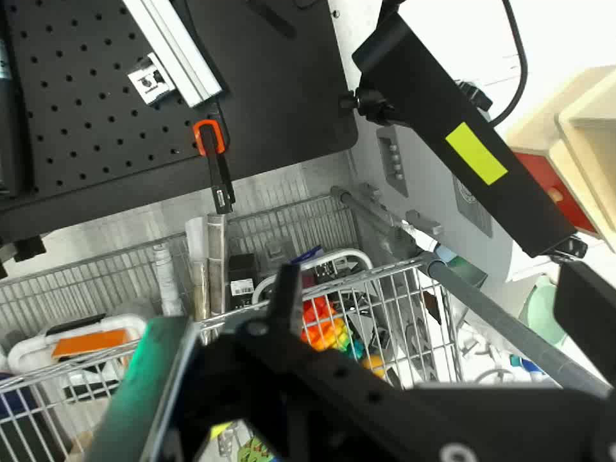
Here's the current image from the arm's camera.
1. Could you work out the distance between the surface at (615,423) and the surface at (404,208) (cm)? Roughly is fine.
approximately 85 cm
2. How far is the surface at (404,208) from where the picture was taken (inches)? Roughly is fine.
approximately 36 in
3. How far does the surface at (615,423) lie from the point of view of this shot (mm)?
approximately 72 mm
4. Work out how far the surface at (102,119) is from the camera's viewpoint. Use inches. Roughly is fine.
approximately 21 in
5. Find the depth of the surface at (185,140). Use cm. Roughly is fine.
approximately 56 cm
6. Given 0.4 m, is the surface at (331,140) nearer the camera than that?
no
